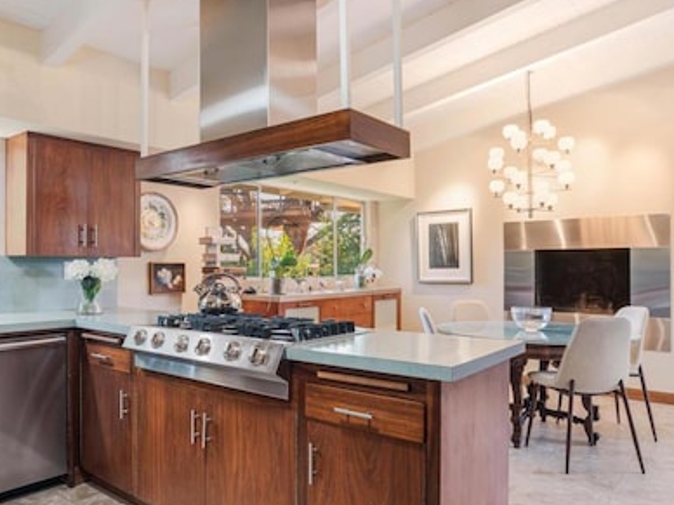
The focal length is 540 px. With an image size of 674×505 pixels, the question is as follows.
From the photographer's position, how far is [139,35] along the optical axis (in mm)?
3225

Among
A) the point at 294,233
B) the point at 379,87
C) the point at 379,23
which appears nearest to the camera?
the point at 379,23

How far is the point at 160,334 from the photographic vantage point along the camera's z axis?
241 cm

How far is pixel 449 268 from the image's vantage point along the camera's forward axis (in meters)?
6.79

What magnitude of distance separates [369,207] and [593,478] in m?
4.44

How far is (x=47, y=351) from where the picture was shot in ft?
9.15

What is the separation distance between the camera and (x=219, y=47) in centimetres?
256

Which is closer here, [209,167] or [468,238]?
[209,167]

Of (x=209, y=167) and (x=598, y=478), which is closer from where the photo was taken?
(x=209, y=167)

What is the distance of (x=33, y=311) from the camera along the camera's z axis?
132 inches

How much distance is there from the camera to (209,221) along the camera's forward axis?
4701mm

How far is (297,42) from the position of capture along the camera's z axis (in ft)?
8.44

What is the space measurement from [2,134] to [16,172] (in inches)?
10.0

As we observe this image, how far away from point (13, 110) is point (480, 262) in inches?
205

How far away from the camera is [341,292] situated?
574cm

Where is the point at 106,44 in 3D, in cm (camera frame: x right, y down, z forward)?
(-147, -133, 325)

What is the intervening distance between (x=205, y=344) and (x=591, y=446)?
10.2ft

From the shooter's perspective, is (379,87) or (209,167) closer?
(209,167)

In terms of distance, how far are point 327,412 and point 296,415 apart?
15 centimetres

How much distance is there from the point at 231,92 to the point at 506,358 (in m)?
1.65

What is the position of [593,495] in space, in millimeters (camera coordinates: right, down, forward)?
(1383, 1345, 3206)

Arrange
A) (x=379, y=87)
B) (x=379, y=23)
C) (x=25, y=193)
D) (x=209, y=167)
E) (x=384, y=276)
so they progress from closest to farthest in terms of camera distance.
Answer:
(x=209, y=167) → (x=25, y=193) → (x=379, y=23) → (x=379, y=87) → (x=384, y=276)

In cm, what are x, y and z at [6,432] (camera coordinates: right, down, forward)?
(-175, 96, 258)
